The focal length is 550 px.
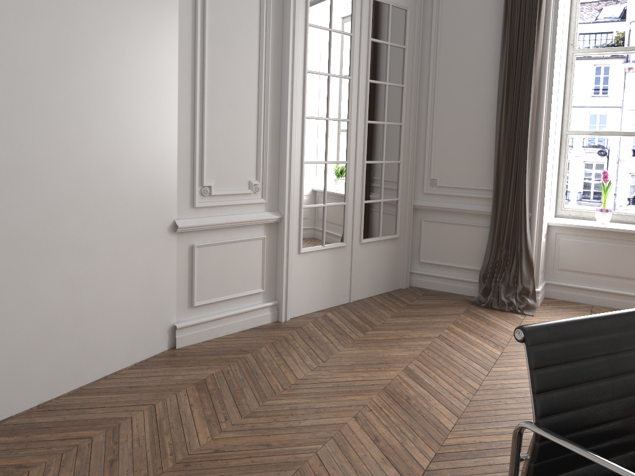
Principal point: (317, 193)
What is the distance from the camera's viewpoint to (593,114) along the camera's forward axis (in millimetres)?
7460

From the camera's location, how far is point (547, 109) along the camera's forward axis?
4493 millimetres

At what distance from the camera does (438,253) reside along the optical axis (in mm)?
5041

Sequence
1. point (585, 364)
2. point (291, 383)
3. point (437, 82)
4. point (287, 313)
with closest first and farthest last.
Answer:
1. point (585, 364)
2. point (291, 383)
3. point (287, 313)
4. point (437, 82)

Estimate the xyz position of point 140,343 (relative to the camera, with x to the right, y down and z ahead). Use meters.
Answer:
(-1.05, 0.89, 3.24)

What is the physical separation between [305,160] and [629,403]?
2.97 metres

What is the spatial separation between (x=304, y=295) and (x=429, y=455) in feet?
6.42

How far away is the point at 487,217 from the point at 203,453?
10.8ft

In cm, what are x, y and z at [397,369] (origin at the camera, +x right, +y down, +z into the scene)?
(48, 104, 325)

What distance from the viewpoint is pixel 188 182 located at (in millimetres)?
3454

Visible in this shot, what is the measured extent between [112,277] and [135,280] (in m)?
0.17

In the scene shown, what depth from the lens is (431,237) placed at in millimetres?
5059

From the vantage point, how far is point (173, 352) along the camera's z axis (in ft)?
11.1

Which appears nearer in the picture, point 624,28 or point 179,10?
point 179,10

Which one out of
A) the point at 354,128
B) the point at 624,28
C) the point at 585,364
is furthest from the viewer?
the point at 624,28

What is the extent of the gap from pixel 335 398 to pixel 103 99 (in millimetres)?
1984

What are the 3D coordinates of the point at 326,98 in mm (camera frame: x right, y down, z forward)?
(68, -725, 4171)

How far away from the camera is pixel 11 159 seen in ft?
8.14

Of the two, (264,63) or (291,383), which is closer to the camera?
(291,383)

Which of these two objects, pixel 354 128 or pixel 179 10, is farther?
pixel 354 128

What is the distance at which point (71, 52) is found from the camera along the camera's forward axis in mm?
2697

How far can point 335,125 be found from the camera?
427 cm

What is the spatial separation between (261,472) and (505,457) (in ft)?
3.44
